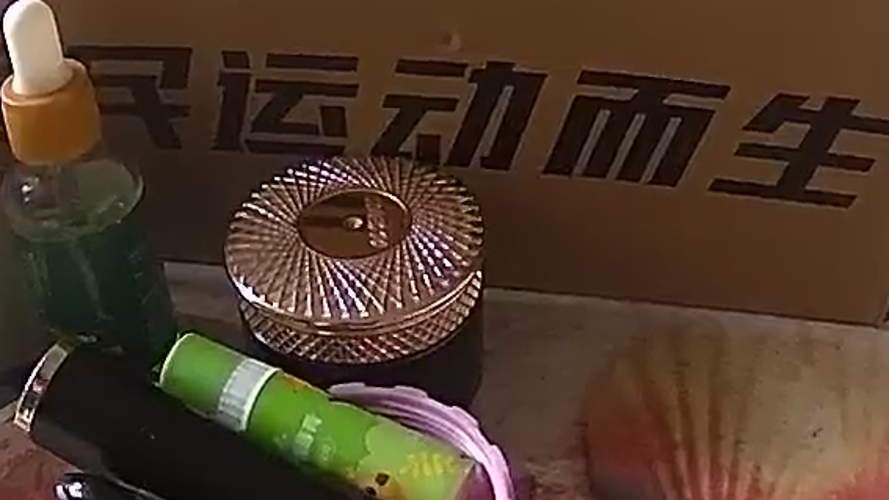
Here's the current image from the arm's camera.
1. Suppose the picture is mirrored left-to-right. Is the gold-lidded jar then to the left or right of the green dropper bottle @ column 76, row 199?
left
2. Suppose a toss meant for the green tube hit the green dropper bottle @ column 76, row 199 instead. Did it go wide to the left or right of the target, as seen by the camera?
left
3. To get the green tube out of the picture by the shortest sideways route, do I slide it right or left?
left
